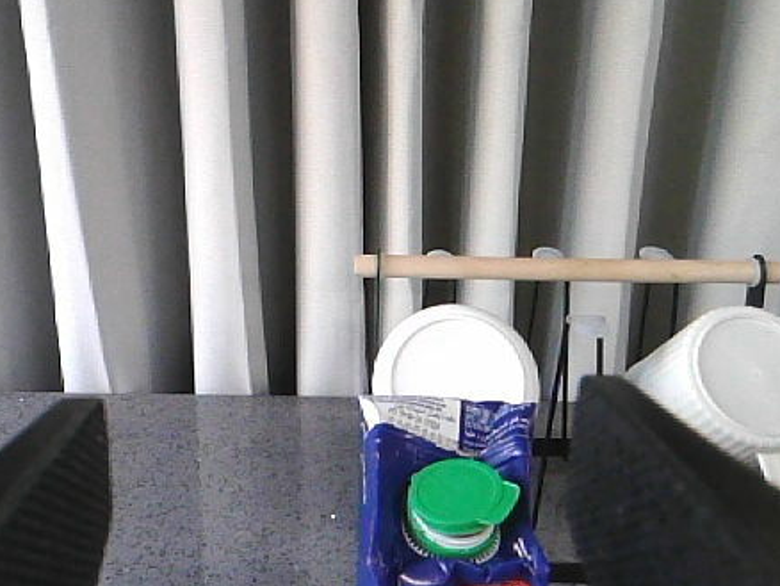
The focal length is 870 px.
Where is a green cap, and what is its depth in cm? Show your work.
Position in the image: (460, 497)
Edges: (428, 550), (481, 461)
Apparent size = √((481 - 428)² + (550 - 461)²) = 104 px
Real size ≈ 3.3 cm
Depth = focal length × real size / apparent size = 870 × 3.3 / 104 = 27.6 cm
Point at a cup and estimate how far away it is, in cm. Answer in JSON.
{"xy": [738, 376], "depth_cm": 44.8}
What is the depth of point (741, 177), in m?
0.629
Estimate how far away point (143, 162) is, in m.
0.669
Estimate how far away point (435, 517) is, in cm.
27.2
